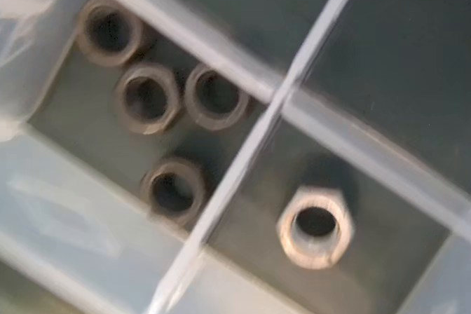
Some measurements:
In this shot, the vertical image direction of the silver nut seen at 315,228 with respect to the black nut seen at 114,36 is down.
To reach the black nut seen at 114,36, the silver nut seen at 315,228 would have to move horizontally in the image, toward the left.
